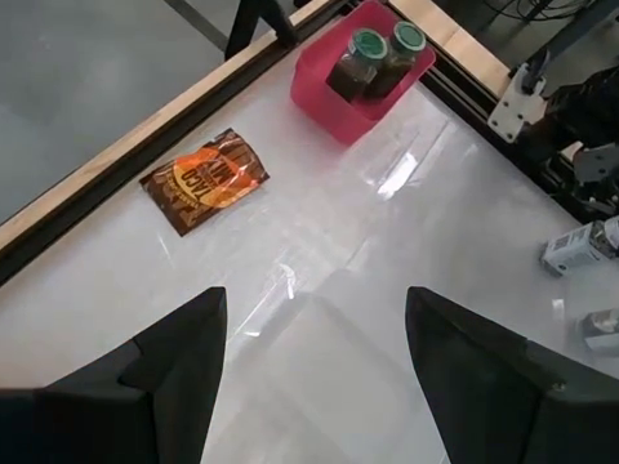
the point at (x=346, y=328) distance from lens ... 18 in.
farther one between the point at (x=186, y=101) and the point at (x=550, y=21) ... The point at (x=550, y=21).
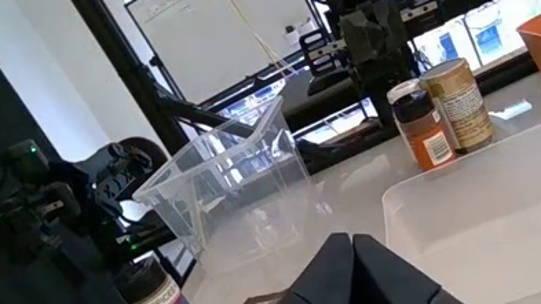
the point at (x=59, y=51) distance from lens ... 127 in.
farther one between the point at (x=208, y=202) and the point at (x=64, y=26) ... The point at (x=64, y=26).
